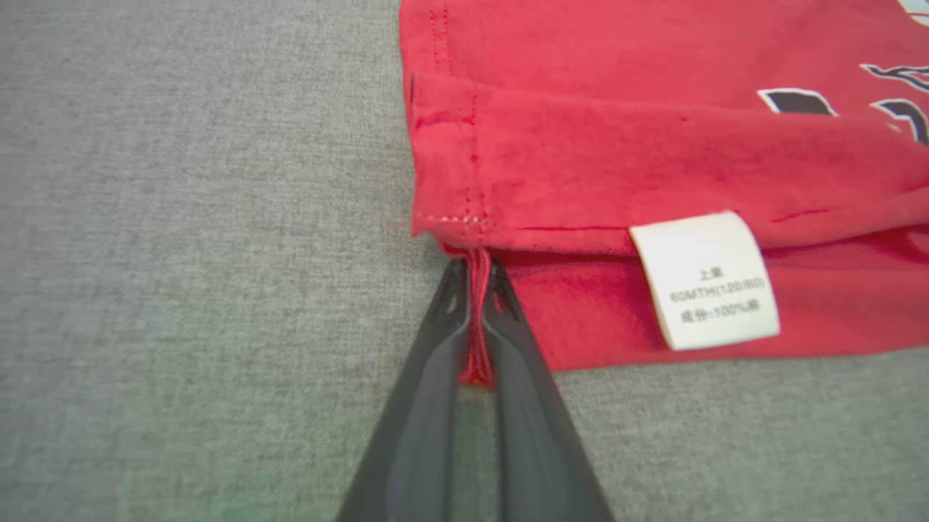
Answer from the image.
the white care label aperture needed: 0.027 metres
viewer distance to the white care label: 0.086 metres
